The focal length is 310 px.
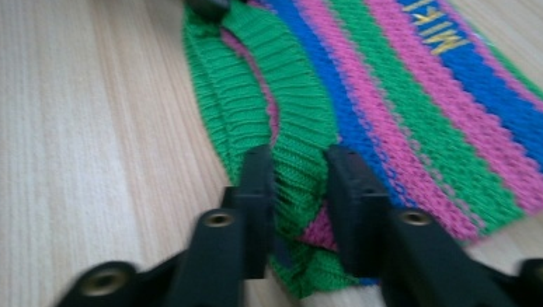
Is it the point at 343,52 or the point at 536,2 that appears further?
the point at 536,2

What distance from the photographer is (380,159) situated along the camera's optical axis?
9.8 cm

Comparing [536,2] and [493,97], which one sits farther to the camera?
[536,2]

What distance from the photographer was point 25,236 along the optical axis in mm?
104

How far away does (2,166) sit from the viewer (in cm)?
11.5

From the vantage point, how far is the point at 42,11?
6.04 inches

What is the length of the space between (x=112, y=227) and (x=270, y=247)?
0.063 meters

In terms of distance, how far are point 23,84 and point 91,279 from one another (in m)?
0.120

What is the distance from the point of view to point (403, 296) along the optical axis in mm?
65

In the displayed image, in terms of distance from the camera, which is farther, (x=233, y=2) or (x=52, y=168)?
(x=233, y=2)

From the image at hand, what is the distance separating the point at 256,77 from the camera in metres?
0.123

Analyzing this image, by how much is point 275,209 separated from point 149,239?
0.048 meters

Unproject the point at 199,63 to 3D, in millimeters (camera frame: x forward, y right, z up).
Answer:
(141, -33, 42)

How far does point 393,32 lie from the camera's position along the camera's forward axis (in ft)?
0.447

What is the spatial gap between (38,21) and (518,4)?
0.279 m

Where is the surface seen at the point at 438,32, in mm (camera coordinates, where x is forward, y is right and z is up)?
(130, 72, 52)

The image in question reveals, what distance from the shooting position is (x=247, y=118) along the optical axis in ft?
0.358

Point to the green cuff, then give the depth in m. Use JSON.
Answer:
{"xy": [258, 91], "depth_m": 0.118}
